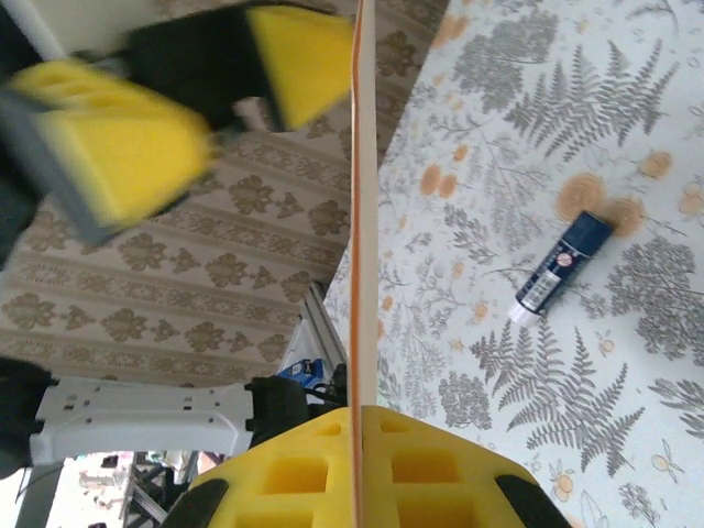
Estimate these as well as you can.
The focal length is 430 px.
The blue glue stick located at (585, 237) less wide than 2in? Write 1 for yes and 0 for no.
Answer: 1
